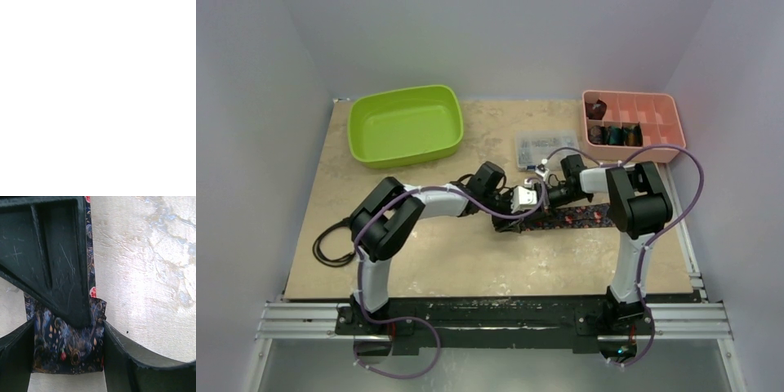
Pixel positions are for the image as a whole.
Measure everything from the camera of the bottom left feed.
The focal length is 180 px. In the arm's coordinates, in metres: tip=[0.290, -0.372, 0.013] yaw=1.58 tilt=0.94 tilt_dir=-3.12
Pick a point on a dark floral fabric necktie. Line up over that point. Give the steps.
Dark floral fabric necktie: pixel (73, 355)
Where the gripper would land: (68, 323)
Error right in the image ≈ 0.005 m
Error up in the image ≈ -0.019 m
Image right, in the arm's axes = (cos(yaw), sin(yaw)) = (cos(1.58), sin(1.58)) = (-0.009, 1.000)
Image up, in the arm's axes = (-sin(yaw), cos(yaw)) = (-1.000, -0.009)
Move = error right × image right + error up × image up = 0.005 × (-0.009, 1.000) + (-0.019) × (-1.000, -0.009) = (0.019, 0.005) m
New position = tip + move = (0.290, -0.372) + (0.019, 0.005) = (0.309, -0.367) m
Distance to move = √(0.019² + 0.005²) = 0.01965 m
Lined up to begin with (within 0.02 m)? 0.01965 < 0.02, so yes
